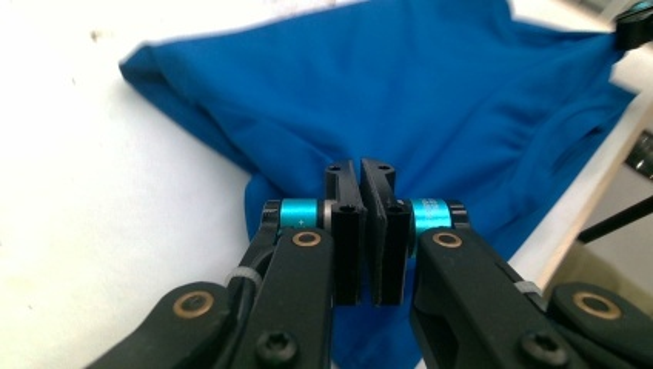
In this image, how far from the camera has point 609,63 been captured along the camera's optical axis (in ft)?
0.89

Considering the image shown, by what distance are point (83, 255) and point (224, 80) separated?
101mm

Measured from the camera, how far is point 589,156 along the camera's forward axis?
0.719ft

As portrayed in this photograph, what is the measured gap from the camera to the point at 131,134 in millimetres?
161

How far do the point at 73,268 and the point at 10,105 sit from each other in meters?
0.10

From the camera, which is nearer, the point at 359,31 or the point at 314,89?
the point at 314,89

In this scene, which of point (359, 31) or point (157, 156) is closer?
point (157, 156)

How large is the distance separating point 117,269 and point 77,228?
0.03 meters

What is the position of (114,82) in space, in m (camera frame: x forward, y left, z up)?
(0.179, 0.114, 0.055)

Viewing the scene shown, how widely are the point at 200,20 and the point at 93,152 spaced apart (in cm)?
13.0

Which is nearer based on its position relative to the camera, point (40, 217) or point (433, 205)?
point (433, 205)

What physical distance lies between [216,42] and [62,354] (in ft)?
0.55

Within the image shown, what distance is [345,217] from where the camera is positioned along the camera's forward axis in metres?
0.08

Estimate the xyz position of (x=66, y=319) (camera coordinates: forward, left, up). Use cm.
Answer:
(11.0, 8.6, -4.5)

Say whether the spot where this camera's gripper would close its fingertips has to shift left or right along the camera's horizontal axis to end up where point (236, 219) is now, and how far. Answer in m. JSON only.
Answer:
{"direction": "left", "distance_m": 0.049}

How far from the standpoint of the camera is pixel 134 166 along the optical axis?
0.15m

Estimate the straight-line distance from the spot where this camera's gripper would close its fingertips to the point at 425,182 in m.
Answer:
0.07

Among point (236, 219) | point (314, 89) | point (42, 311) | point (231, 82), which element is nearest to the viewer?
point (42, 311)

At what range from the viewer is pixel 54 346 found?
105 millimetres

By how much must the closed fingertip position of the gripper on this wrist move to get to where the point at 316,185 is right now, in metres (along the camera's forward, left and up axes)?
(0.029, 0.014, 0.007)

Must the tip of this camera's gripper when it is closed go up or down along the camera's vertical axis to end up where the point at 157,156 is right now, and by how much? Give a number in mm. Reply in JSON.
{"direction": "up", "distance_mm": 21}

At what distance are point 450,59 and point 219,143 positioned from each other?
7.41 inches

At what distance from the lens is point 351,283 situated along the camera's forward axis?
0.274ft

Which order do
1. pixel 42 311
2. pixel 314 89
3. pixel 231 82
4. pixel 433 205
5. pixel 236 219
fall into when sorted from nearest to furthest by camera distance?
pixel 433 205 → pixel 42 311 → pixel 236 219 → pixel 231 82 → pixel 314 89

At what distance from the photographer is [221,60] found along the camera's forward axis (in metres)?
0.19

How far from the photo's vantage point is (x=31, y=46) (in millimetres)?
182

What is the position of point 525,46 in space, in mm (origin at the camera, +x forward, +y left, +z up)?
(293, -176, 122)
